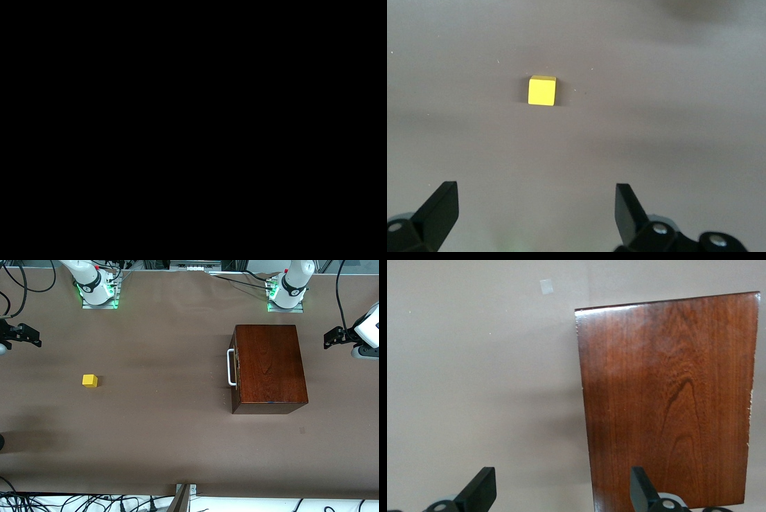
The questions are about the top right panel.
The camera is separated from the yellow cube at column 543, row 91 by 511 mm.
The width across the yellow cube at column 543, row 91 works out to 54 mm.
